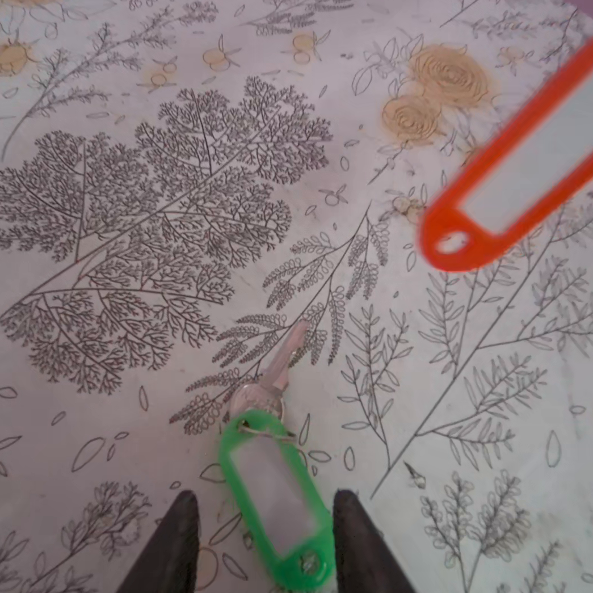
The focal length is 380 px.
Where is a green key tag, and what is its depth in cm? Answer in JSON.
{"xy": [286, 516], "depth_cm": 11.1}
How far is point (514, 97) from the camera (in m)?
0.197
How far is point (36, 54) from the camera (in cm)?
17.7
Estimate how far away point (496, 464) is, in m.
0.125
